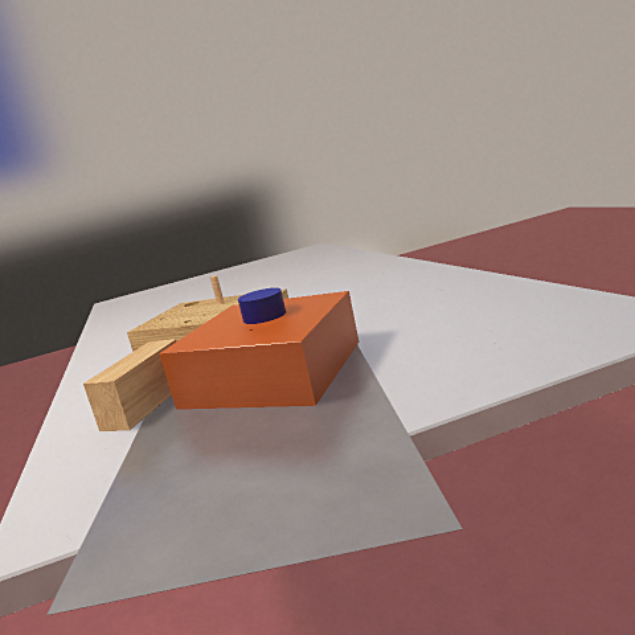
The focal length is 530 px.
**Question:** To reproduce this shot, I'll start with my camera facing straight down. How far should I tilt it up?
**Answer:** 75°

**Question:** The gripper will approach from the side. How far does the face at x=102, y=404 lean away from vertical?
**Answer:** 0°

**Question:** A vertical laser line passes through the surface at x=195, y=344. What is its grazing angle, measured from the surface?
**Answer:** 89°

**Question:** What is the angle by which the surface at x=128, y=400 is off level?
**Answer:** 90°

